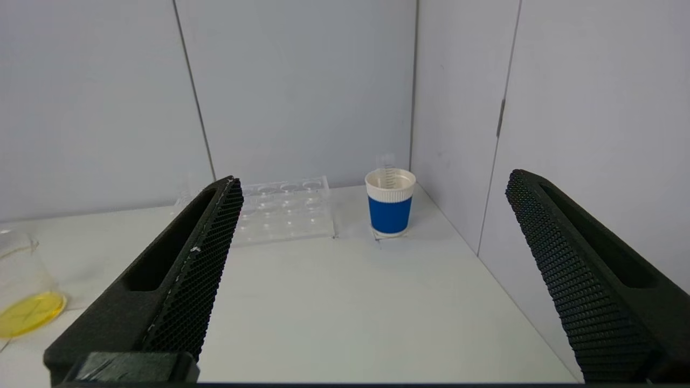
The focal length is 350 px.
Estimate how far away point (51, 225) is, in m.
0.63
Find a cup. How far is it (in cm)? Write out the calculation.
Location: (389, 200)
Edge pixels: (390, 168), (390, 237)
Apparent size = 237 - 168 = 69 px
Actual size ~ 10.9 cm
Distance from the camera = focal length * actual size / apparent size = 350 * 10.9 / 69 = 55.3 cm
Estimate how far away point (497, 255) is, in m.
0.45
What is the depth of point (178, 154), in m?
0.65
